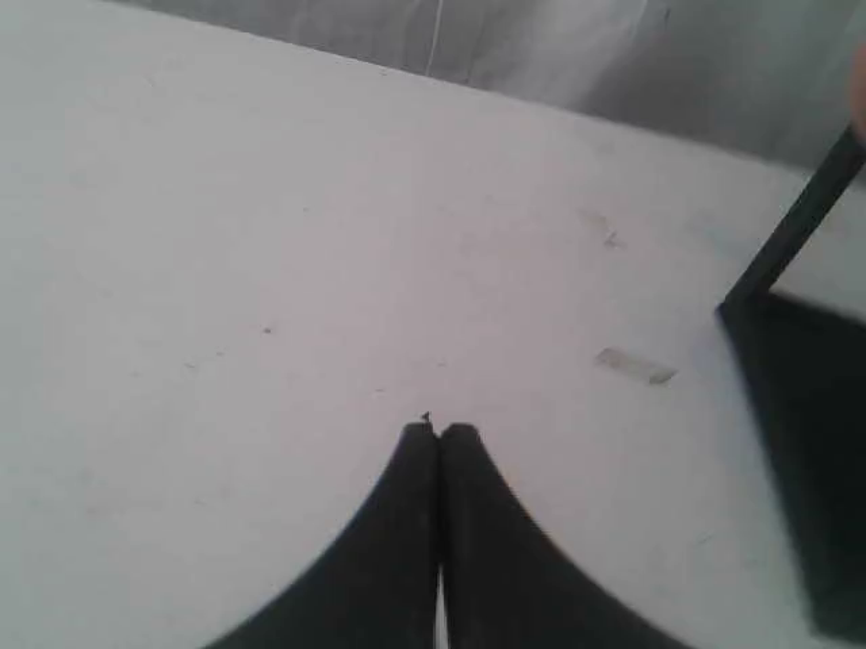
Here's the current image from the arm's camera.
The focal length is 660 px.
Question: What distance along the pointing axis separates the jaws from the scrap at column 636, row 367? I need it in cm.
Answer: 27.5 cm in the pointing direction.

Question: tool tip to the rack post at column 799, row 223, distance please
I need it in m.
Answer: 0.392 m away.

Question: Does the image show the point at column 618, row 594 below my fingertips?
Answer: Yes.

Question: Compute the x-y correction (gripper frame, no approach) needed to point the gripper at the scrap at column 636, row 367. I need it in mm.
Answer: It's 127 mm right and 118 mm down.

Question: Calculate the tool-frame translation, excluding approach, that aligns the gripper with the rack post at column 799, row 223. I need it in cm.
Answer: You'd move 23.1 cm right and 3.6 cm down.

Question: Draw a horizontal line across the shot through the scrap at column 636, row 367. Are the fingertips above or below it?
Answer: The fingertips appear below the scrap at column 636, row 367 in the shot.

